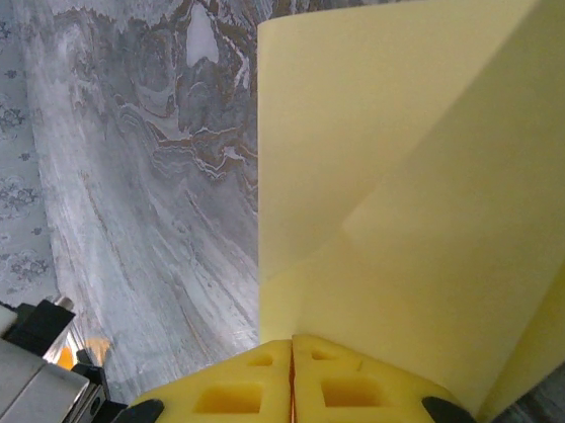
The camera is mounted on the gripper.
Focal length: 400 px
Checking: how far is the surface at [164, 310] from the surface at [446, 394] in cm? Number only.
15.4
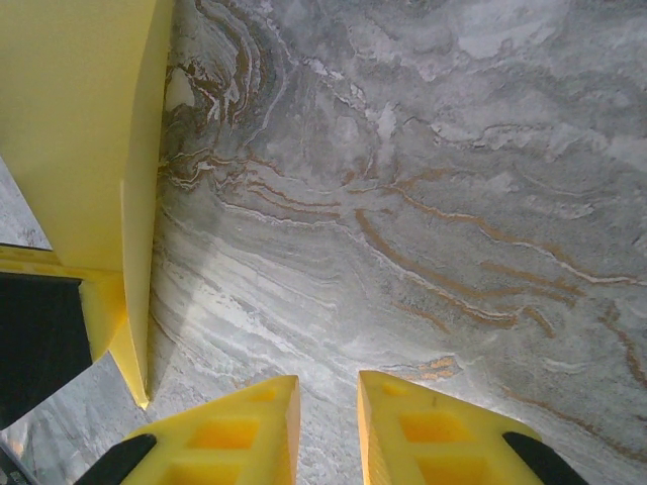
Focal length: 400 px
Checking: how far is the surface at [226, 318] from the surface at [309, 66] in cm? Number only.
10.2
